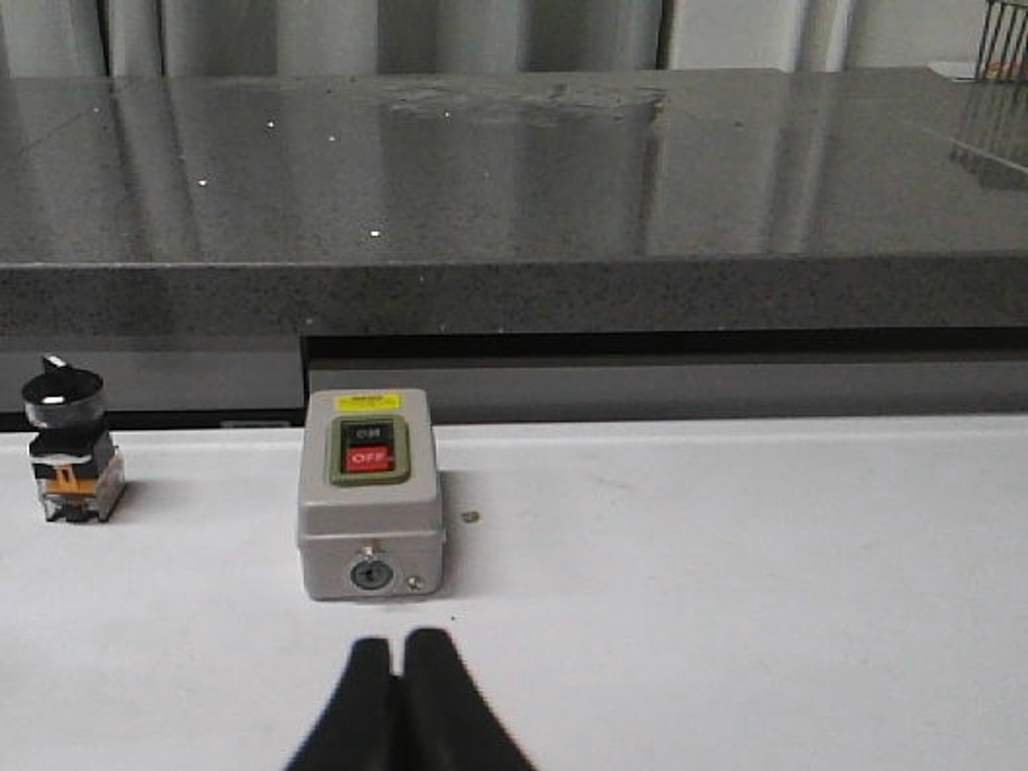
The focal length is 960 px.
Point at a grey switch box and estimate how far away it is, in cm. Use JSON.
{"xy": [368, 495], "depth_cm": 37.4}
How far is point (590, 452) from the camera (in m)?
0.498
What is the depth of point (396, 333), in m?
0.493
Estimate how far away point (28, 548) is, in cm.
43.0
